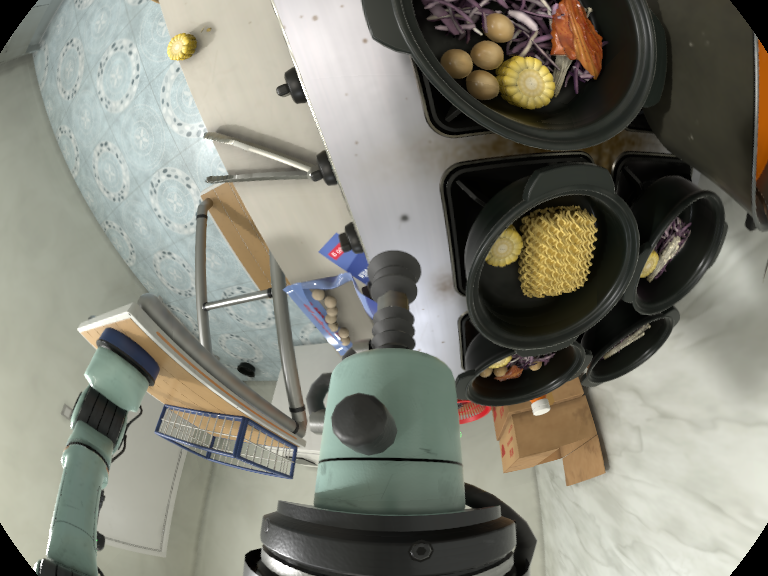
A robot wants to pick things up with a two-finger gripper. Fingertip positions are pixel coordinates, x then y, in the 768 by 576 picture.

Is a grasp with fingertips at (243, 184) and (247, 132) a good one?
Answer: Yes

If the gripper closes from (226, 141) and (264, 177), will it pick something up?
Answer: No

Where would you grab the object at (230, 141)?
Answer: [[249, 185], [262, 137]]

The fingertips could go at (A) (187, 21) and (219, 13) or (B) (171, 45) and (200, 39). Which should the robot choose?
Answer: B

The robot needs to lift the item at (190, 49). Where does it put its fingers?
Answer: [[181, 66], [190, 27]]

